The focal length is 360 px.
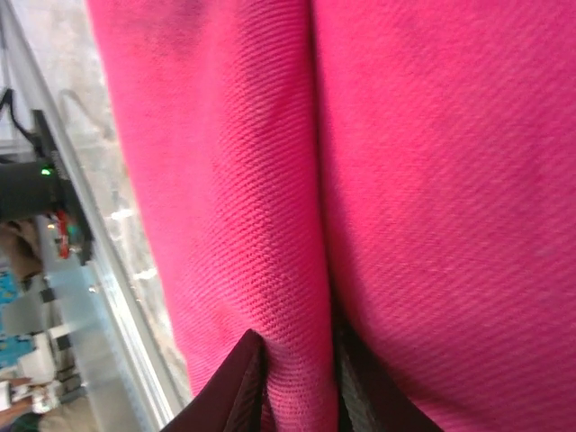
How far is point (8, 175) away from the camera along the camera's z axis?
372mm

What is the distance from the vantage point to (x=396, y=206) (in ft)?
0.25

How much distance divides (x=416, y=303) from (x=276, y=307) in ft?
0.10

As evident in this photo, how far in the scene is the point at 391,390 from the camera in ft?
0.20

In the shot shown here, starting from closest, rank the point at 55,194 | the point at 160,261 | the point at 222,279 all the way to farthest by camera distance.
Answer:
1. the point at 222,279
2. the point at 160,261
3. the point at 55,194

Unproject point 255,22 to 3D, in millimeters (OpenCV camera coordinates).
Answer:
(-8, -43, 78)

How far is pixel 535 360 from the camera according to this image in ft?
0.21

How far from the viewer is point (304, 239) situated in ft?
0.27

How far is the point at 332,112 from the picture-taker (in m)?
0.08

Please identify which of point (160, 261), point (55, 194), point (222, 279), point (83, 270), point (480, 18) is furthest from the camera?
point (83, 270)

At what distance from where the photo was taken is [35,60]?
41.1cm

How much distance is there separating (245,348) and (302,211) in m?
0.03

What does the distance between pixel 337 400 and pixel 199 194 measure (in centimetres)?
6.3

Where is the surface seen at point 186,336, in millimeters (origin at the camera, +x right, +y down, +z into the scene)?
(-33, 38, 112)

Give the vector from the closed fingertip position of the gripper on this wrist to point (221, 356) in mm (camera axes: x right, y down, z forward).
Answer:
(-22, 5, 5)

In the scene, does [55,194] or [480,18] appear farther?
[55,194]

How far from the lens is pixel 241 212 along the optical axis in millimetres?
80

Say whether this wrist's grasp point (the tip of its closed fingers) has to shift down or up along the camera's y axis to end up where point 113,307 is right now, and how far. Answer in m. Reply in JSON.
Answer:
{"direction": "down", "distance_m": 0.061}

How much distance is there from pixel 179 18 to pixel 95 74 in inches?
7.64

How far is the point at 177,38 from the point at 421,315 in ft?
0.33

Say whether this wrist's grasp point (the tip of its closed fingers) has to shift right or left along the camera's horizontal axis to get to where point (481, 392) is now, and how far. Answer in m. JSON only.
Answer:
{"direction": "right", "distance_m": 0.037}

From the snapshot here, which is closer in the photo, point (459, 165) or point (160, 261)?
point (459, 165)

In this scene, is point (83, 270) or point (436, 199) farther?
point (83, 270)

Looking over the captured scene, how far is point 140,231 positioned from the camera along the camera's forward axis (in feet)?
0.83

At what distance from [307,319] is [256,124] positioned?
4.5cm

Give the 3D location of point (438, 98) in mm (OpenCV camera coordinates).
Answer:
(28, -23, 67)

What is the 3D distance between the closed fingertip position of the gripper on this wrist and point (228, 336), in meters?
0.02
